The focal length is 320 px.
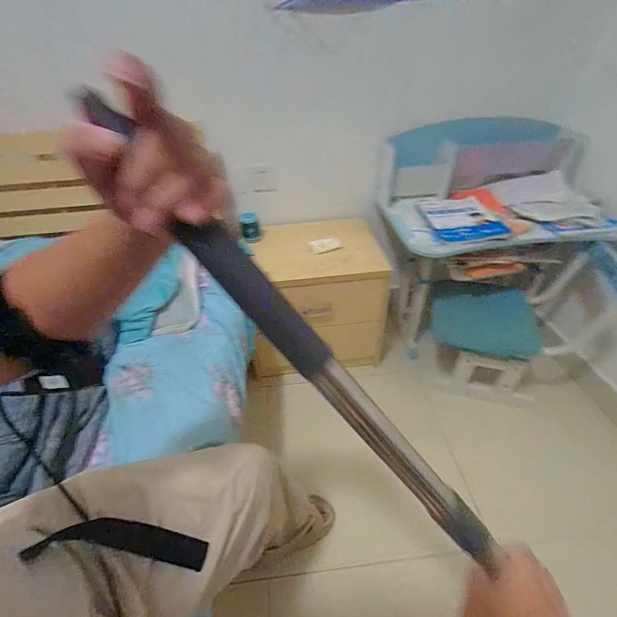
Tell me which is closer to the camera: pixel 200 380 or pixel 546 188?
pixel 200 380

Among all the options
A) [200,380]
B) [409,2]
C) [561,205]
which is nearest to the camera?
[200,380]

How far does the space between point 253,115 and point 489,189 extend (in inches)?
37.09

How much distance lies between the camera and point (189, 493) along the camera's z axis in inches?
17.54

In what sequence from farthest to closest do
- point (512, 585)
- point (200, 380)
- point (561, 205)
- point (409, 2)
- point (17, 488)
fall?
point (561, 205)
point (409, 2)
point (200, 380)
point (17, 488)
point (512, 585)

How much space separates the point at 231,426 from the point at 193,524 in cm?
27.6

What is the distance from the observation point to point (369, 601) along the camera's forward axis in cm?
74.4

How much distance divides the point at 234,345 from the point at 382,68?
1.019 m

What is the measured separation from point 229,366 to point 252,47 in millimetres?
954

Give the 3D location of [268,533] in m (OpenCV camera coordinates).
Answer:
(-0.067, 0.382, 0.542)

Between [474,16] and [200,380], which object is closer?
[200,380]

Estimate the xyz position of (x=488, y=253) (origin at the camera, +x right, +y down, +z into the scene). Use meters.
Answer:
(0.556, -0.170, 0.985)

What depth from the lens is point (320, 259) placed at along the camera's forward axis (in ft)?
3.474

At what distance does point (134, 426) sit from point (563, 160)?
145.3 cm

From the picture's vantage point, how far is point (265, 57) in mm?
1007

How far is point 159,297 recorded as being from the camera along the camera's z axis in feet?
2.742

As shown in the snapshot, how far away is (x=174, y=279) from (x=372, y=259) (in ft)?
1.918

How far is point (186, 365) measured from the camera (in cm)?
74.1

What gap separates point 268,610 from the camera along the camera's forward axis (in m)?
0.774

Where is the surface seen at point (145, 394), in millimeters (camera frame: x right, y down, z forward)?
(-352, 186, 687)

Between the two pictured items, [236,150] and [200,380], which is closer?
[200,380]

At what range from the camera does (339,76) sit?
1079 mm

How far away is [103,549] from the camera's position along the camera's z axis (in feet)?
1.204
